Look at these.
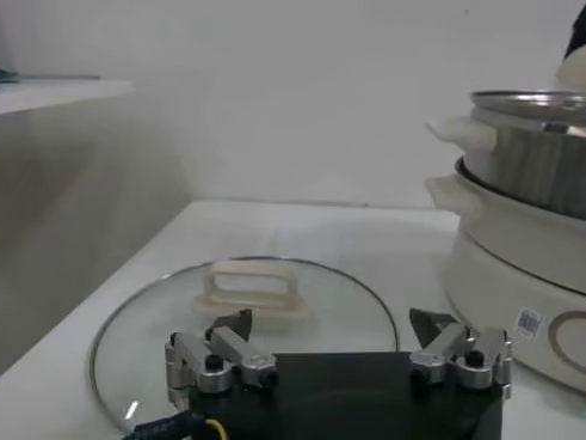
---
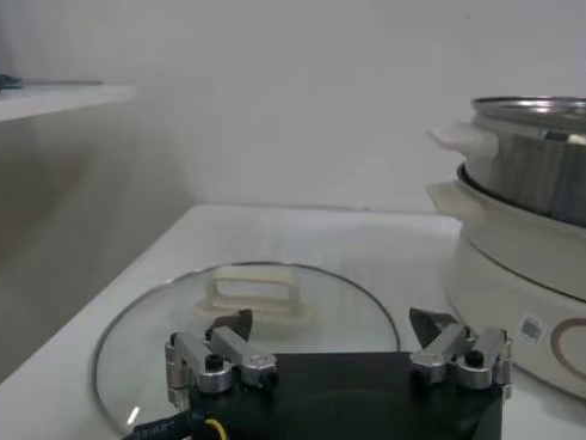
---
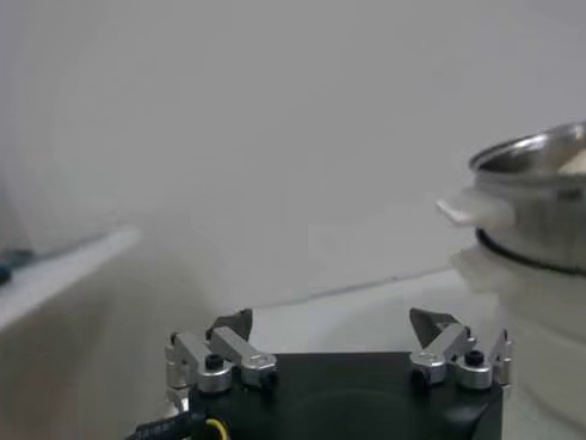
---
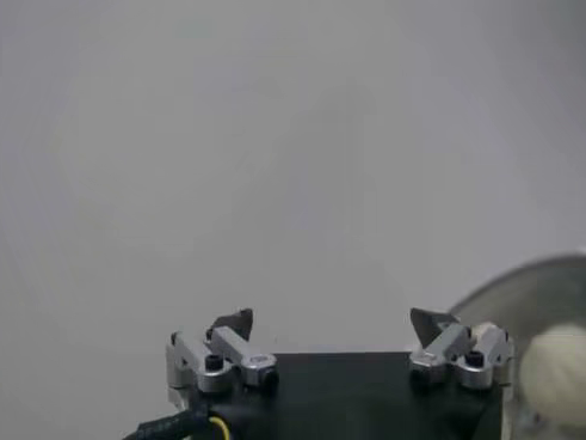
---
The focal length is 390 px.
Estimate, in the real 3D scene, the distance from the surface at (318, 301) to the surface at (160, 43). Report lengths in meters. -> 0.459 metres.
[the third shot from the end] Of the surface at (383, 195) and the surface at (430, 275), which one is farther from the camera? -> The surface at (383, 195).
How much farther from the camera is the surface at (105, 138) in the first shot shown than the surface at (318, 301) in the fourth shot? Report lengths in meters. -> 0.143 metres.
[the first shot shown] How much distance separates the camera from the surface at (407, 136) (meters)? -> 0.662 metres.
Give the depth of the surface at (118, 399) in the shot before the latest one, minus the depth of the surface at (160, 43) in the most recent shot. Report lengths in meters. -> 0.181 metres.
